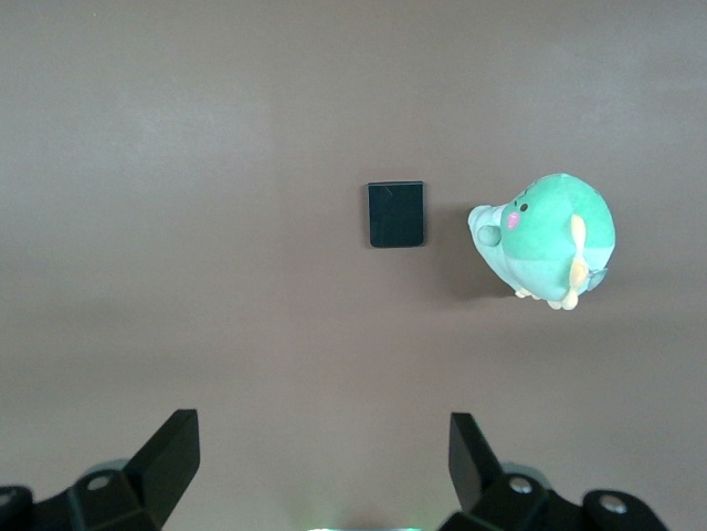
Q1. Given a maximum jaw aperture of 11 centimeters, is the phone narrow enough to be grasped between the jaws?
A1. yep

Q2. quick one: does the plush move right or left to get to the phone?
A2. left

